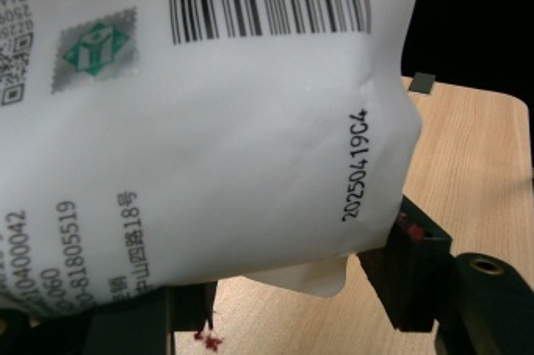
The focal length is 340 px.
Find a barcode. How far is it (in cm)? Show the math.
Location: (207, 19)
Endpoints: (171, 21), (370, 21)
Span in pixels = 370 - 171 = 199 px
Actual span ≈ 3.4 cm
Distance from the camera = focal length · actual span / span in pixels = 340 · 3.4 / 199 = 5.8 cm
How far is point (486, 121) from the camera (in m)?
0.296
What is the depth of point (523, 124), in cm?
29.1
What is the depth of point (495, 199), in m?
0.226
